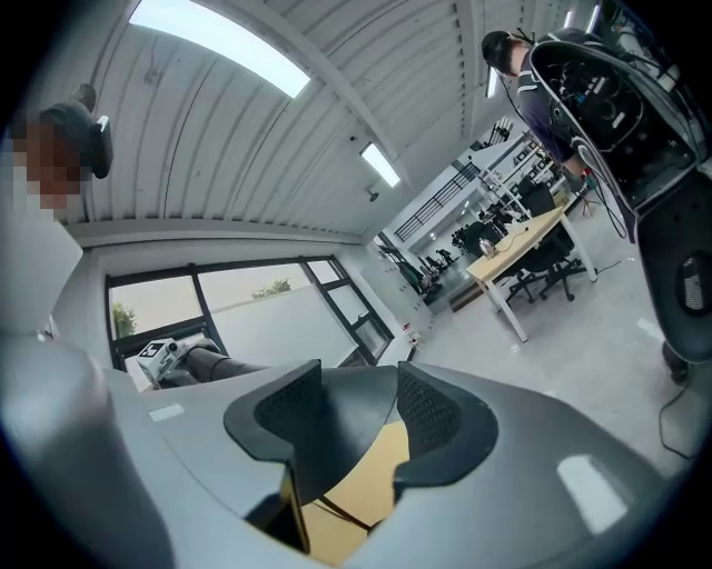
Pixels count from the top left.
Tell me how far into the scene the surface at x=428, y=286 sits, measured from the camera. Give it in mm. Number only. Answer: 4755
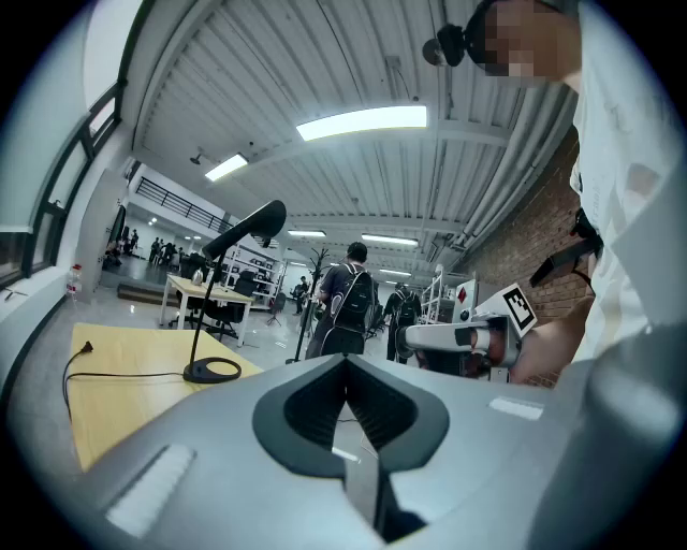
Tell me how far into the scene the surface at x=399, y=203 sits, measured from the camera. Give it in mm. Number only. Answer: 2677
